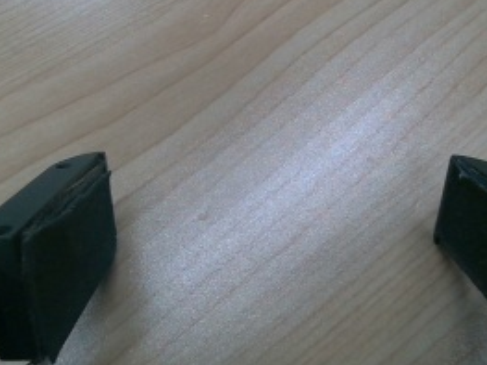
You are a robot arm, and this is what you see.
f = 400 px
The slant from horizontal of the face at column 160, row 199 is 0 deg.
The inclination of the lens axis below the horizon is 66 deg.
